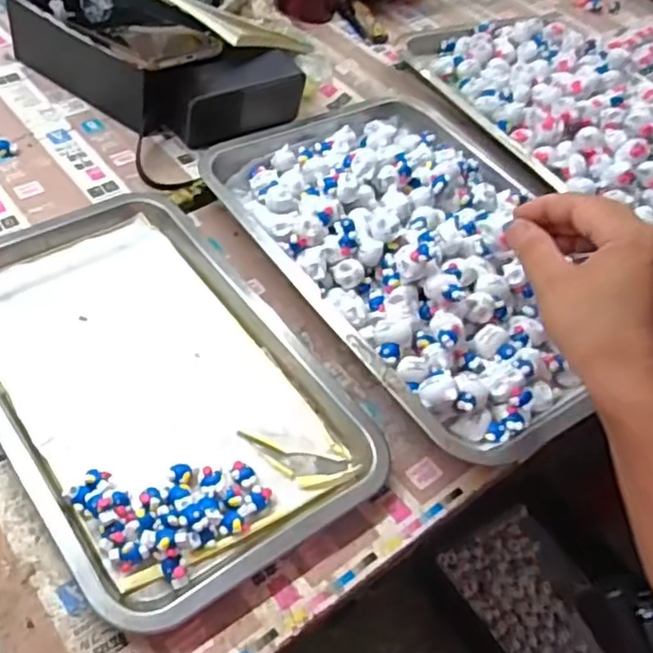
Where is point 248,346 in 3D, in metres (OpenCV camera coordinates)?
(-0.062, 0.016, 0.474)

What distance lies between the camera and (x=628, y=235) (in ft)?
1.32

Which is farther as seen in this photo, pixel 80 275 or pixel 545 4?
pixel 545 4

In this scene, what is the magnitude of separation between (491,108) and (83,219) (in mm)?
418

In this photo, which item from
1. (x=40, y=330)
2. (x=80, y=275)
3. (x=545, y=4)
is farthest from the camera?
(x=545, y=4)

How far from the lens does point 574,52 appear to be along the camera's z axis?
0.77 meters

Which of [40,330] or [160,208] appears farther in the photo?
[160,208]

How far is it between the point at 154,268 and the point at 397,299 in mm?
190

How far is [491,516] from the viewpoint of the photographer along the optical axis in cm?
126.8

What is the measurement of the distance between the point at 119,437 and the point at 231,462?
78mm

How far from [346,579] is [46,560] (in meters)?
0.18

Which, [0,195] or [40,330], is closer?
[40,330]

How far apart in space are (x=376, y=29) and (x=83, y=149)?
0.38 metres

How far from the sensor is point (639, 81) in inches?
31.64

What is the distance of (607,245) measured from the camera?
0.41 m

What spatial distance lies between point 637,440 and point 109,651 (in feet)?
1.00

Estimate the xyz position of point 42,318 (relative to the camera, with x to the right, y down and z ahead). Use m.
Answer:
(-0.213, -0.006, 0.447)

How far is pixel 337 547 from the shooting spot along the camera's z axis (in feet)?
1.31

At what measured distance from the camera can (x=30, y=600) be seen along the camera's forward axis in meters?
0.32

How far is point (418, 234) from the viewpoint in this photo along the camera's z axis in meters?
0.53

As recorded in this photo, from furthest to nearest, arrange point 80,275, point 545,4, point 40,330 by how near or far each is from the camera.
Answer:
point 545,4 → point 80,275 → point 40,330

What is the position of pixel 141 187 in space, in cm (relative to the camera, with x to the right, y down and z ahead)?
(-17.2, -12.5, 57.2)

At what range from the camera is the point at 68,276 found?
481 mm
